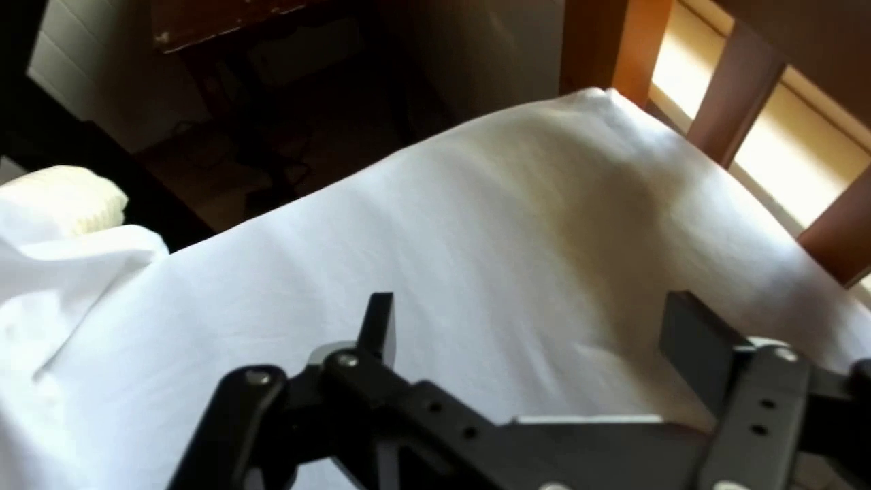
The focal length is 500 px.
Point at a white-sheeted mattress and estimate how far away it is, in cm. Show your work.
Position in the image: (442, 272)
Edges: (82, 324), (793, 240)
Span in pixels = √((793 - 82)² + (324 - 240)²) = 716 px
Physical span ≈ 37.8 cm
Depth = focal length · physical span / span in pixels = 500 · 37.8 / 716 = 26.4 cm
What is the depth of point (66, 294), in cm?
27.4
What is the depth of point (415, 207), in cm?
28.6
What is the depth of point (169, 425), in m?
0.246
